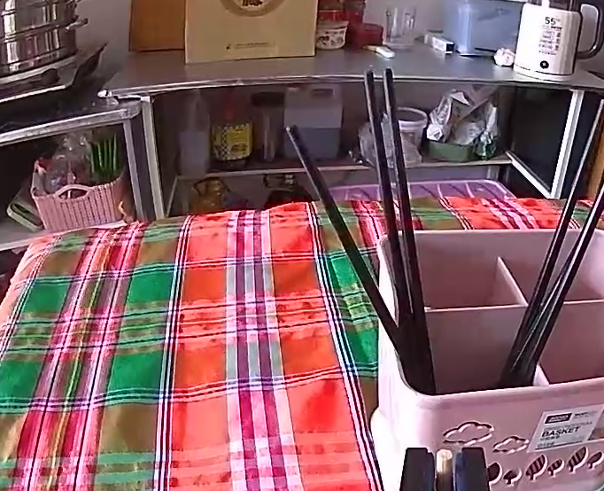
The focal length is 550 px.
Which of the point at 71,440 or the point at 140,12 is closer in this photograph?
the point at 71,440

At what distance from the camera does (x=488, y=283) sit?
1.009 feet

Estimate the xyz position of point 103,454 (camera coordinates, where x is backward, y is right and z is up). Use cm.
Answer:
(-33.7, -14.3, -13.3)

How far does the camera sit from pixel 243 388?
15.16 inches

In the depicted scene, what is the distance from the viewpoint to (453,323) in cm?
26.8

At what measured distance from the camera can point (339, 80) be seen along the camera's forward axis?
112.3 cm

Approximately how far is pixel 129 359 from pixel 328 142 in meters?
1.183

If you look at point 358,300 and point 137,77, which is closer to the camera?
point 358,300

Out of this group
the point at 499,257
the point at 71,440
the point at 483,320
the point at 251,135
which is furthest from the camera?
the point at 251,135

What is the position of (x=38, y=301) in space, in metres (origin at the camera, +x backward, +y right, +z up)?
(-0.487, -0.261, -0.044)

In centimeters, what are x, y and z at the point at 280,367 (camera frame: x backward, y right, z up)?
(-40.3, -1.8, -9.0)

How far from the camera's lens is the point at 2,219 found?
1.226 metres

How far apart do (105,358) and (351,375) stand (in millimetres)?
203

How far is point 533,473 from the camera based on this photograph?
0.911 ft

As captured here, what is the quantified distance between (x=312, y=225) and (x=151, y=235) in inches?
6.92

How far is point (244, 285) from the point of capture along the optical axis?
19.49 inches

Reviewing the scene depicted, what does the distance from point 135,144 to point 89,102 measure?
156mm

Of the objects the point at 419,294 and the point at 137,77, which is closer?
the point at 419,294

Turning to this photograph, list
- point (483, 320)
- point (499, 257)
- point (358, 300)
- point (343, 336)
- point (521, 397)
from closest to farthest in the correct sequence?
1. point (521, 397)
2. point (483, 320)
3. point (499, 257)
4. point (343, 336)
5. point (358, 300)

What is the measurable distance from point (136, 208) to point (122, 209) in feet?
0.113

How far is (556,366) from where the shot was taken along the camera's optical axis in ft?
0.928

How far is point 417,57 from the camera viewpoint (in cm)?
131.2

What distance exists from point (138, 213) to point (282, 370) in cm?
91.4
